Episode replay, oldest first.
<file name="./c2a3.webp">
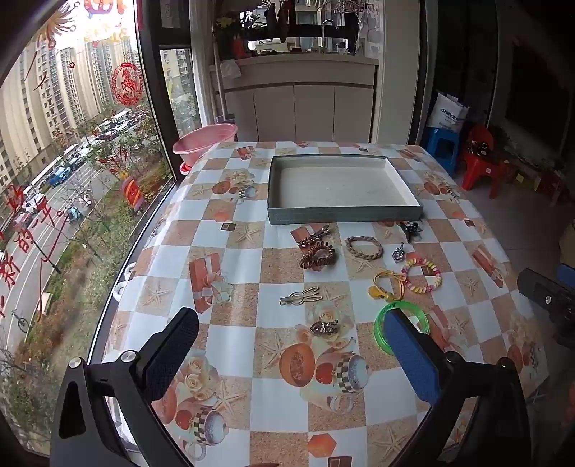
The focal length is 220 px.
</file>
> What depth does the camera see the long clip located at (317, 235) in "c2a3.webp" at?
About 0.358 m
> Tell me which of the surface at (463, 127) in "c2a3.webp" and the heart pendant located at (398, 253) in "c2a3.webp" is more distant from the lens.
The surface at (463, 127) in "c2a3.webp"
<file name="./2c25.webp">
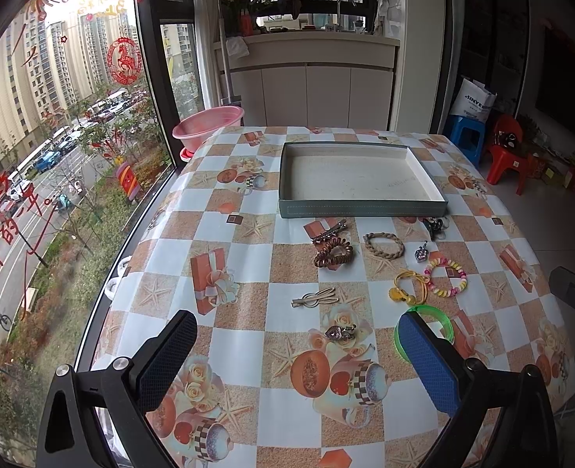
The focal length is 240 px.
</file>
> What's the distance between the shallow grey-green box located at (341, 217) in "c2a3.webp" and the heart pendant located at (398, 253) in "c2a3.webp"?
About 0.116 m
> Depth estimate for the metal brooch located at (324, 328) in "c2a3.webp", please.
About 0.254 m
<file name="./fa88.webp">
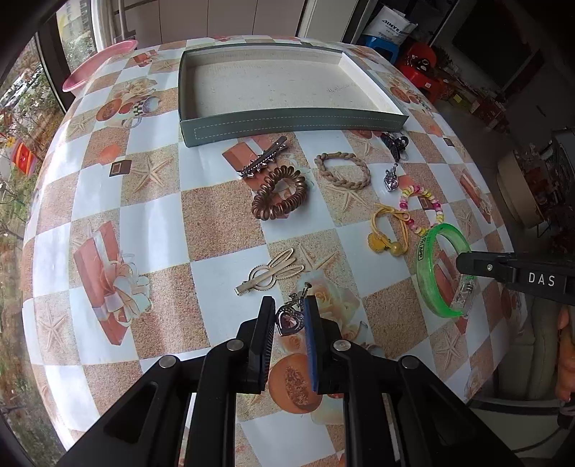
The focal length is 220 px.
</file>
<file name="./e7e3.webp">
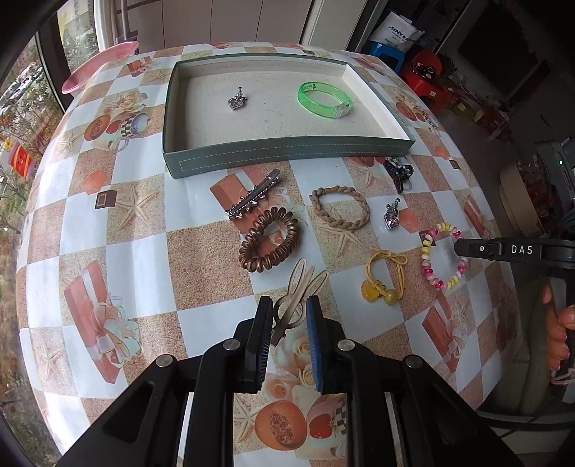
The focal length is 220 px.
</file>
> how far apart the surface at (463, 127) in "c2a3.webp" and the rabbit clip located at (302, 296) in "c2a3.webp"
About 2.143 m
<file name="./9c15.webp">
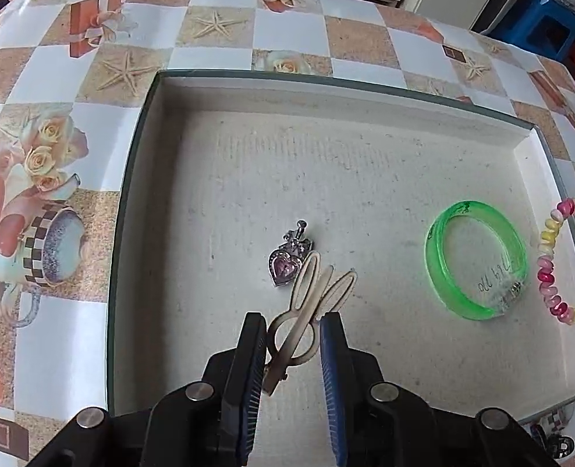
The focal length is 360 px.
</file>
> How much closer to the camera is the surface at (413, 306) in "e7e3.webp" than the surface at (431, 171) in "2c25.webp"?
0.282 m
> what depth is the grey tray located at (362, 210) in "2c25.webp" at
About 0.370 m
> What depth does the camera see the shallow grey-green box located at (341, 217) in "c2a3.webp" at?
About 0.378 m
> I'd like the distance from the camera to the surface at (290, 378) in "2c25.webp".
About 0.220 m
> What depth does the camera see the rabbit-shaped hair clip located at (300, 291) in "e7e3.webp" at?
About 0.128 m
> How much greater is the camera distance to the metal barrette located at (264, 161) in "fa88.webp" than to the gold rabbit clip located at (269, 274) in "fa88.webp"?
About 0.031 m
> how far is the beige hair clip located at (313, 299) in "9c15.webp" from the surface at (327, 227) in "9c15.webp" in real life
About 0.079 m
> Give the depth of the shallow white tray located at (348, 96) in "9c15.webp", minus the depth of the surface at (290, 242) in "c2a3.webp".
-0.143 m
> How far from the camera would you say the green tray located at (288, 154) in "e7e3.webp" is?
About 0.207 m
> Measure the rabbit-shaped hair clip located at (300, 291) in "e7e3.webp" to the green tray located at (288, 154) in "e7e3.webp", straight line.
About 0.141 m
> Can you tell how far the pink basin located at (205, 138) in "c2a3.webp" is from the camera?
About 1.225 m
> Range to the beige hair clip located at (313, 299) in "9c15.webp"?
About 0.129 m
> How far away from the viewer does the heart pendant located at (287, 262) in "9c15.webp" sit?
About 0.187 m
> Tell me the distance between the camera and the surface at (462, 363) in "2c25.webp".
About 0.059 m
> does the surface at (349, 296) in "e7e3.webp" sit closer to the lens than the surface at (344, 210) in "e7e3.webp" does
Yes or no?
Yes
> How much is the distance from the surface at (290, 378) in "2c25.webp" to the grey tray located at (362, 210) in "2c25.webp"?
About 0.267 m
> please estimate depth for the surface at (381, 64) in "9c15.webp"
About 0.275 m
